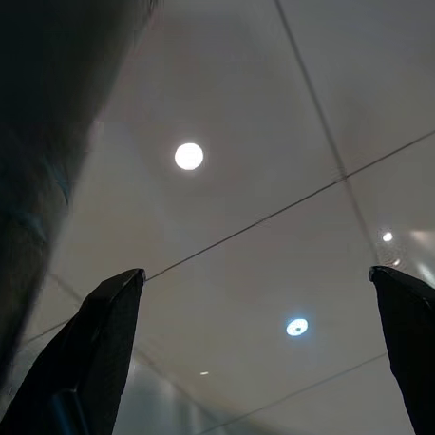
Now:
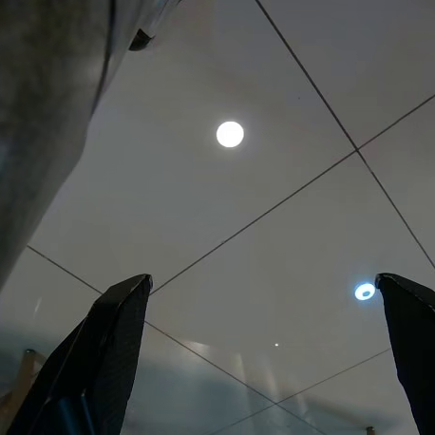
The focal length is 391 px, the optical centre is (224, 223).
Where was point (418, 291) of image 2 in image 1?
on the gripper
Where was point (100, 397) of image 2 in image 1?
on the gripper
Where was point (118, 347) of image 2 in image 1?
on the gripper
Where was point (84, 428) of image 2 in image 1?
on the gripper
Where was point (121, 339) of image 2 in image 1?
on the gripper
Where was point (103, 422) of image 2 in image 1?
on the gripper
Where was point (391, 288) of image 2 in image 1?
on the gripper
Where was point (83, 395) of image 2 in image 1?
on the gripper
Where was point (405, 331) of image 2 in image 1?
on the gripper
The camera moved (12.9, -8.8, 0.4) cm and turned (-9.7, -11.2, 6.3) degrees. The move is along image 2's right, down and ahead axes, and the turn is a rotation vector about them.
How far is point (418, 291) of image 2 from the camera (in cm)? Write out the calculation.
Match in image 1: it moves with the camera, so can't triangulate
Estimated depth ≈ 9.6 cm
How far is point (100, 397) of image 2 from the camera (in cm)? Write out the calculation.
Match in image 1: it moves with the camera, so can't triangulate
Estimated depth ≈ 7.2 cm
